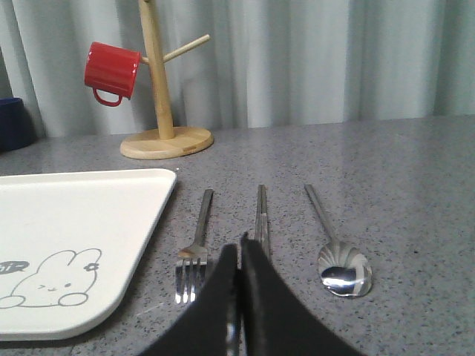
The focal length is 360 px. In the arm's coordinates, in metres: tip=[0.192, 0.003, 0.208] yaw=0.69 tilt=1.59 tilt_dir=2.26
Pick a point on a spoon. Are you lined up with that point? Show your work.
Spoon: at (338, 256)
Going straight down, the gripper lands: below the image
Offset right in the image ≈ 0.066 m
Offset up in the image ≈ 0.144 m
Image right, in the arm's axes = (cos(yaw), sin(yaw)) = (cos(0.69), sin(0.69)) = (0.771, 0.637)
Image up, in the arm's axes = (-sin(yaw), cos(yaw)) = (-0.637, 0.771)
Move = offset right × image right + offset up × image up = 0.066 × (0.771, 0.637) + 0.144 × (-0.637, 0.771) = (-0.041, 0.153) m
New position = tip + move = (0.192, 0.003) + (-0.041, 0.153) = (0.151, 0.156) m
Distance to move = √((-0.041)² + 0.153²) = 0.158 m
Lined up (within 0.02 m)? 0.158 ≥ 0.02, so no
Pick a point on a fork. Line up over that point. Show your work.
Fork: at (197, 241)
Going straight down, the gripper lands: below the image
Offset right in the image ≈ -0.048 m
Offset up in the image ≈ 0.182 m
Image right, in the arm's axes = (cos(yaw), sin(yaw)) = (cos(0.69), sin(0.69)) = (0.771, 0.637)
Image up, in the arm's axes = (-sin(yaw), cos(yaw)) = (-0.637, 0.771)
Move = offset right × image right + offset up × image up = -0.048 × (0.771, 0.637) + 0.182 × (-0.637, 0.771) = (-0.153, 0.110) m
New position = tip + move = (0.192, 0.003) + (-0.153, 0.110) = (0.039, 0.113) m
Distance to move = √((-0.153)² + 0.110²) = 0.188 m
Lined up to begin with (within 0.02 m)? 0.188 ≥ 0.02, so no
